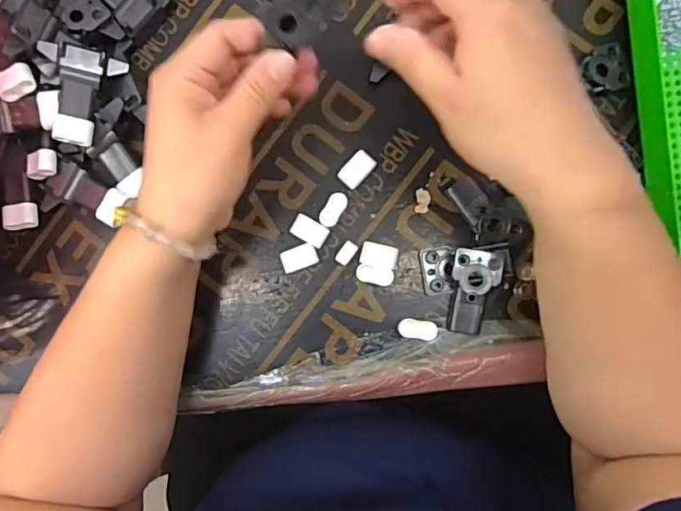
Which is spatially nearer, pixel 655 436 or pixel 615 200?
pixel 615 200

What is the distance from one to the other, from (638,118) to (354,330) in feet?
0.801

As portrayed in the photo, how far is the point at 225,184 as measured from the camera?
12.16 inches

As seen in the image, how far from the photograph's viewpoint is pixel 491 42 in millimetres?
277

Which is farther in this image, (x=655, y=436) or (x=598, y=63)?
(x=598, y=63)

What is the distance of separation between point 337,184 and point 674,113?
23.3 centimetres

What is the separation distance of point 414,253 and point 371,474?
0.162 meters

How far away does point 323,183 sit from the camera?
40.3cm

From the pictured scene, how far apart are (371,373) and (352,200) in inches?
5.04

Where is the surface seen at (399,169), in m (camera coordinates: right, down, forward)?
(0.041, -0.062, 0.406)

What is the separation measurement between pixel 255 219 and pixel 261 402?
138 mm

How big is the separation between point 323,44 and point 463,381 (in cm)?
26.9

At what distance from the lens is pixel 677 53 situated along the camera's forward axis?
401 millimetres

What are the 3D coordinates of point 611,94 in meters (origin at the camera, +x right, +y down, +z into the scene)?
(0.189, -0.112, 0.410)

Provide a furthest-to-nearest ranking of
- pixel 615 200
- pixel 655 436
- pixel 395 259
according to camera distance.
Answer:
pixel 395 259, pixel 655 436, pixel 615 200

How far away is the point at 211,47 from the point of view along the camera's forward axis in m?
0.302

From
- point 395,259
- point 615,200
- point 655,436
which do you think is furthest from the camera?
point 395,259

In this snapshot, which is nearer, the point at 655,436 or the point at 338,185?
the point at 655,436

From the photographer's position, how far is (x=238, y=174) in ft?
1.028

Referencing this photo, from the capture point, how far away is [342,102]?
40.9cm

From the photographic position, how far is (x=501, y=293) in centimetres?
39.9

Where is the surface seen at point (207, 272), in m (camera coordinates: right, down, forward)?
(-0.102, 0.014, 0.398)

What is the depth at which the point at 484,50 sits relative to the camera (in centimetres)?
27.9
